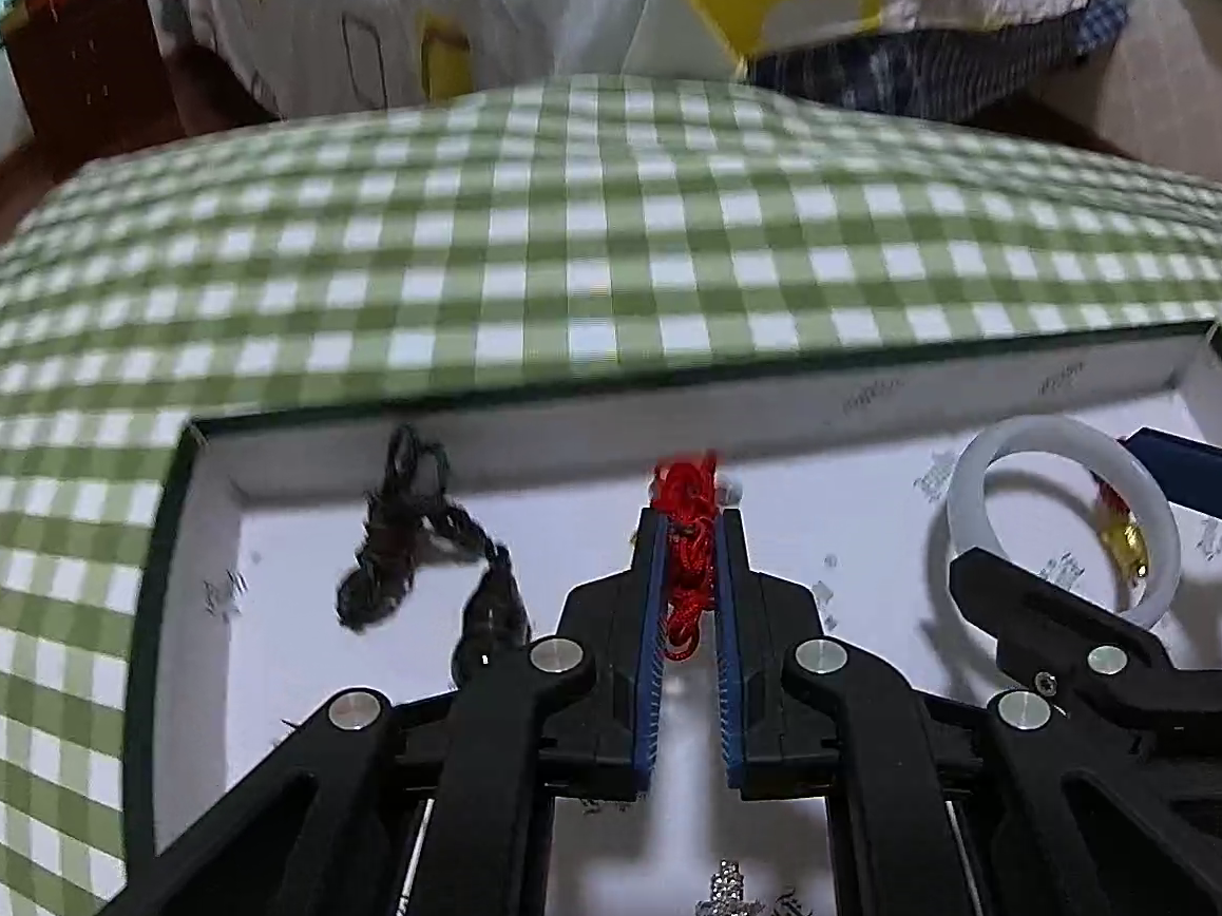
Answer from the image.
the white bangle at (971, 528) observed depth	13.9 cm
